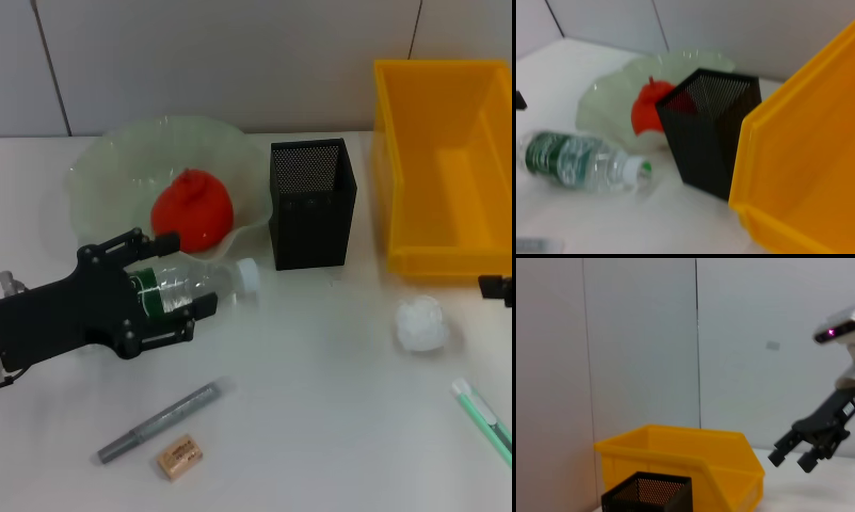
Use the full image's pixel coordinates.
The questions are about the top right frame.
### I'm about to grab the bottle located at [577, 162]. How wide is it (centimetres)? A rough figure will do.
6 centimetres.

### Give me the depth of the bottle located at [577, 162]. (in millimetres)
396 millimetres.

